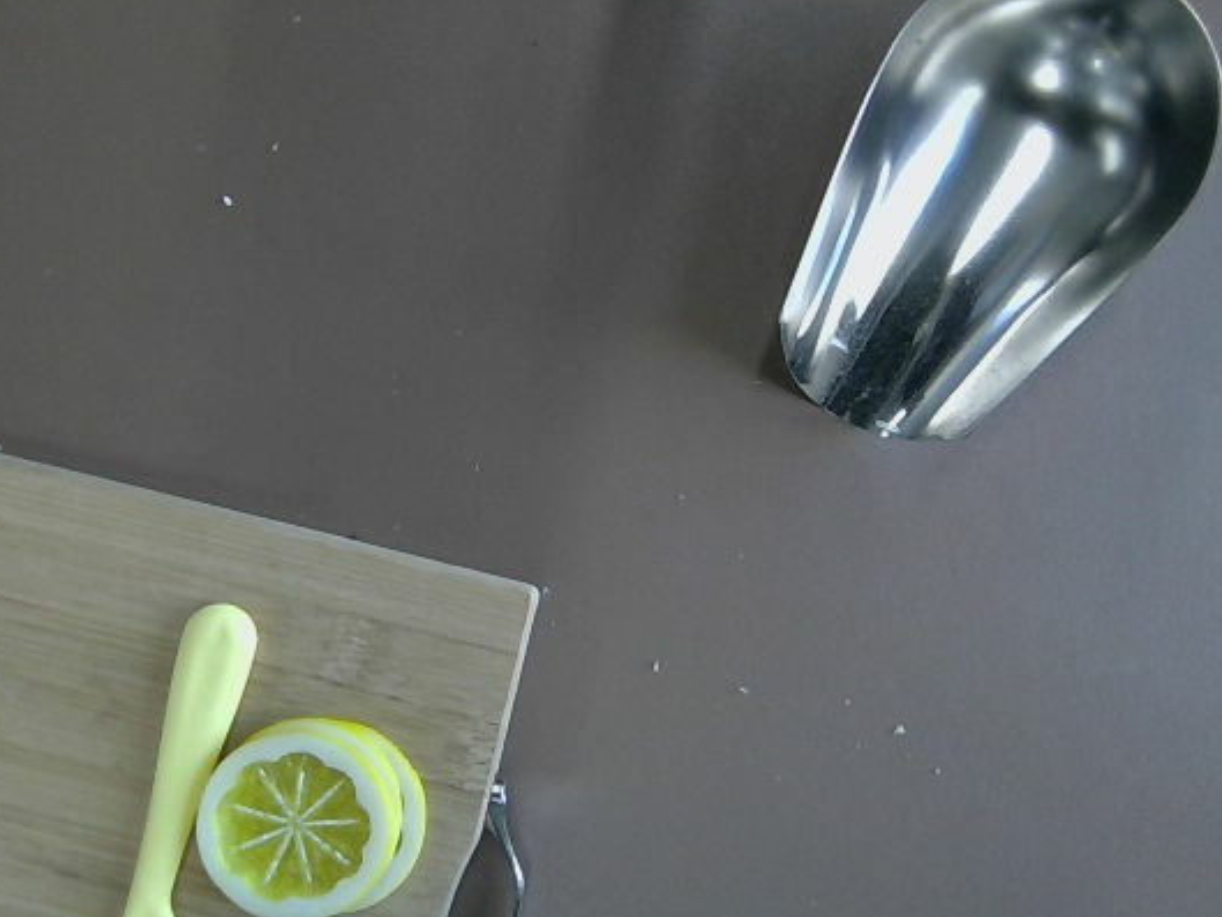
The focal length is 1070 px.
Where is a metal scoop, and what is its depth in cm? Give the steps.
Pixel: (1036, 135)
Endpoints: (877, 81), (1168, 227)
Apparent span = √((1168 − 877)² + (227 − 81)²) = 326 px
Real span ≈ 9.4 cm
Depth = focal length × real span / apparent span = 1070 × 9.4 / 326 = 30.9 cm
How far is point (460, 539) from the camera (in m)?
0.347
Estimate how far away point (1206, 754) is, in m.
0.341
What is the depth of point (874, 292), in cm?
32.3
